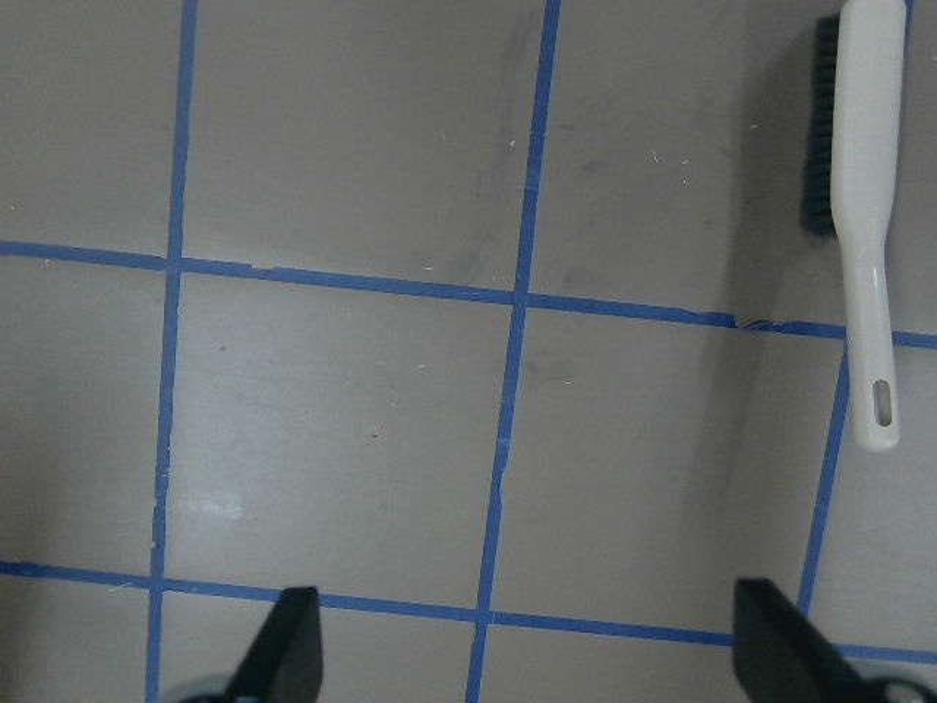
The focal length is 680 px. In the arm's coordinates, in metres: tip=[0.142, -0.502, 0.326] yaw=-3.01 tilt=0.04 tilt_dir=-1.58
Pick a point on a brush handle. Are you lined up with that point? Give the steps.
Brush handle: pixel (873, 399)
Where the gripper would land: (489, 406)
Gap right in the picture ~ 0.225 m
Gap up in the picture ~ 0.012 m
Picture right, in the arm's axes = (cos(yaw), sin(yaw)) = (cos(-3.01), sin(-3.01)) = (-0.991, -0.131)
Picture up, in the arm's axes = (-sin(yaw), cos(yaw)) = (0.131, -0.991)
Move = gap right * picture right + gap up * picture up = 0.225 * (-0.991, -0.131) + 0.012 * (0.131, -0.991) = (-0.221, -0.041) m
Target = tip + move = (0.142, -0.502) + (-0.221, -0.041) = (-0.079, -0.543) m
Distance to move = sqrt((-0.221)**2 + (-0.041)**2) = 0.225 m
Lined up (within 0.02 m)? 0.225 >= 0.02, so no
